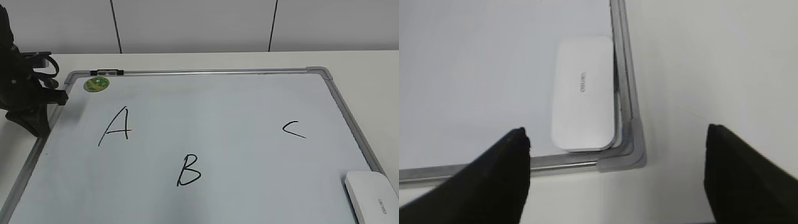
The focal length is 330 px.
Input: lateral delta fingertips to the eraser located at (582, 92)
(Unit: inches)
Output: left: 1.2
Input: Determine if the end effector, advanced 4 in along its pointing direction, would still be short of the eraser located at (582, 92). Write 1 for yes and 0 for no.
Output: 1
